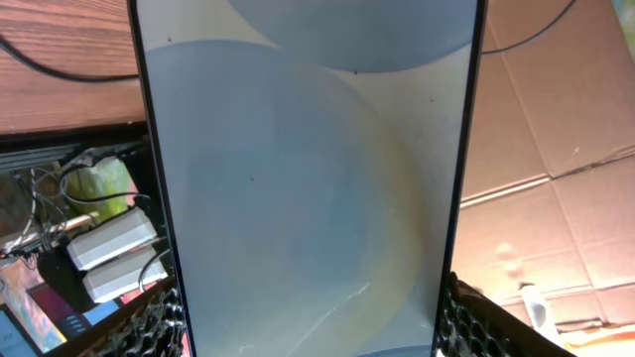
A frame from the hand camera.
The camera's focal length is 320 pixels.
**Question:** How far left or right of the fingertips is the phone at (310, 92)?
**Answer:** That's 1 millimetre left.

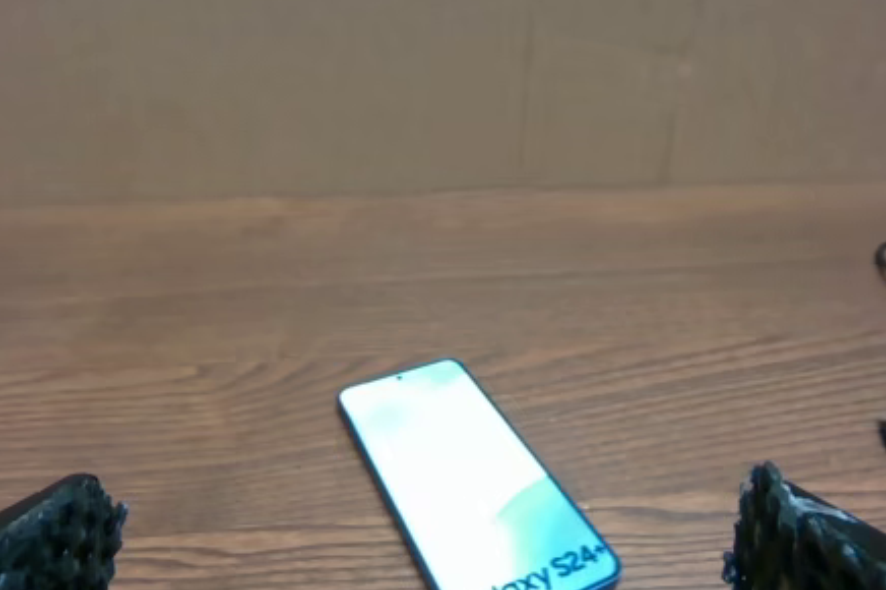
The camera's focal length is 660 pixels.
**Question:** How far left or right of the fingertips is the phone at (515, 556)?
**Answer:** That's 35 millimetres right.

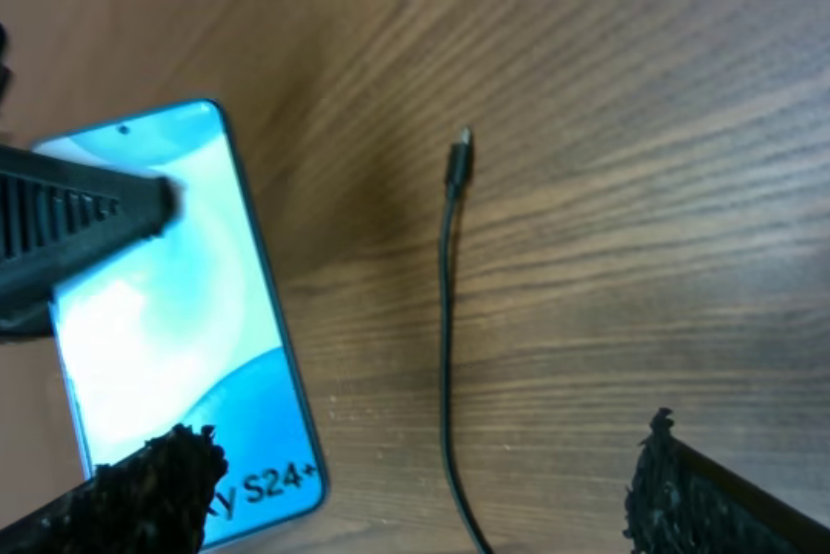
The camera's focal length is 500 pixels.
**Question:** How far left or right of the fingertips is the phone at (177, 356)?
**Answer:** That's 89 millimetres left.

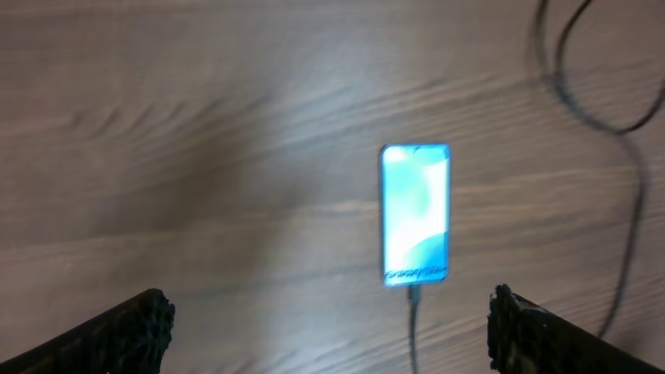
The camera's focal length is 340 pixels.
**Question:** How far left or right of the fingertips is the phone at (414, 162)?
**Answer:** That's 87 millimetres right.

